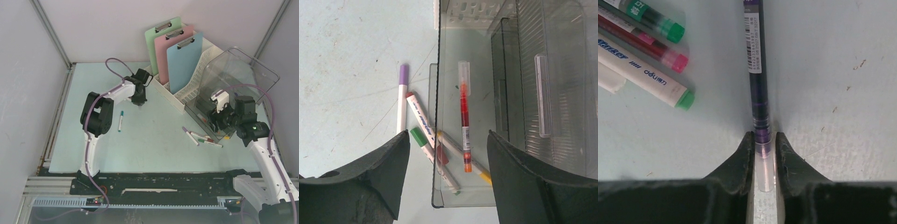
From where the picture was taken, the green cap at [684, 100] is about 14 cm away.
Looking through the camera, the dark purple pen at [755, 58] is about 12 cm away.
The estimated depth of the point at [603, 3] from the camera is 12 cm.
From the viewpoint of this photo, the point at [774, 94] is 14 cm away.
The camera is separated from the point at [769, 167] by 15 cm.
